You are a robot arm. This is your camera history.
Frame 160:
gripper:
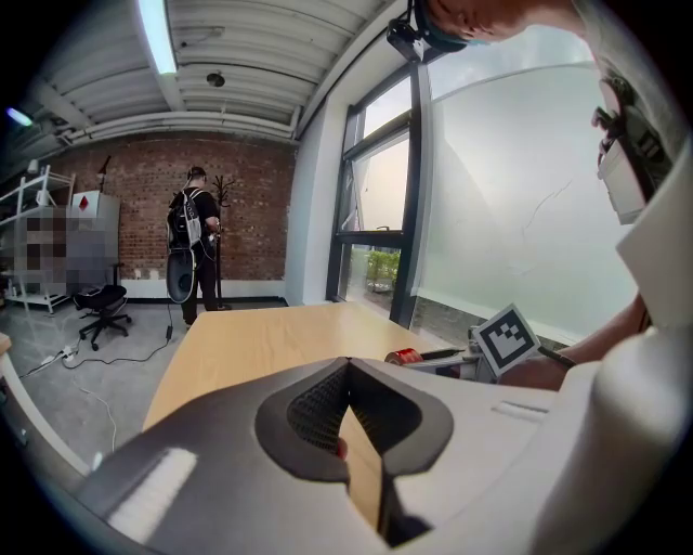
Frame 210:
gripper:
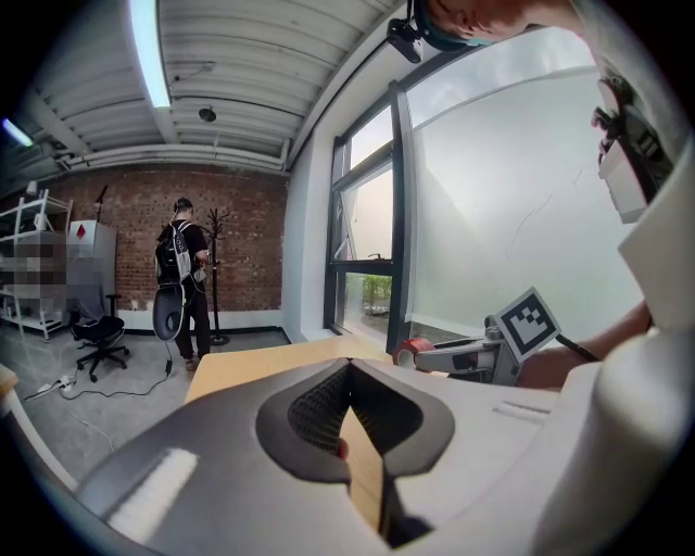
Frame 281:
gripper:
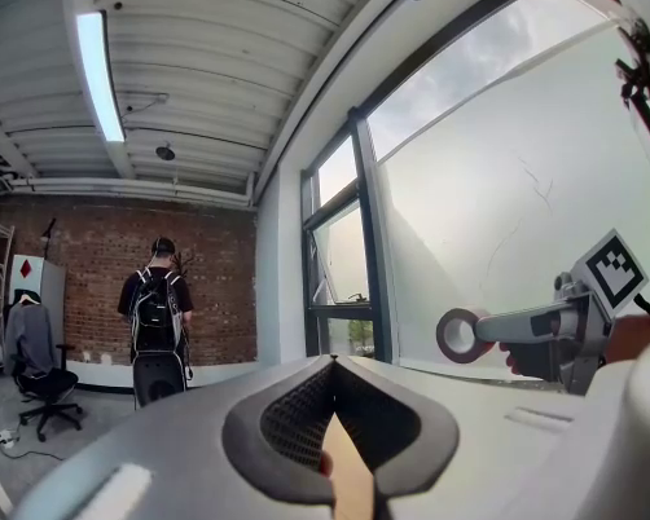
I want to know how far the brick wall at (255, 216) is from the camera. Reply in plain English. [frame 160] That's 2.14 m.
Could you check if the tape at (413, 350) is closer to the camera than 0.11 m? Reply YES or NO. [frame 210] NO.
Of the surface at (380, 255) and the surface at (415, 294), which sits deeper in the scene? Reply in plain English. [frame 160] The surface at (380, 255) lies farther out.
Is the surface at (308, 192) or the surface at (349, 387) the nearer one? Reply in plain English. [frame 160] The surface at (349, 387) is the nearer one.
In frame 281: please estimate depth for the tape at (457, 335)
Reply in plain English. Its depth is about 0.21 m.
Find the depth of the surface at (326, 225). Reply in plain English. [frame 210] Estimated at 1.65 m.
